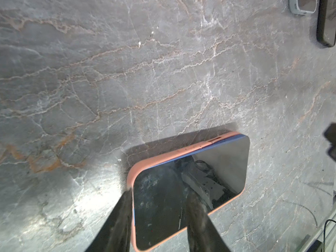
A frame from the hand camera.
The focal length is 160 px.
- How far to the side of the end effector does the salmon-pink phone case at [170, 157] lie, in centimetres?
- Roughly 1.2 cm right.
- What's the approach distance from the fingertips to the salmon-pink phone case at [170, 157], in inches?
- That'd be 1.6 in.
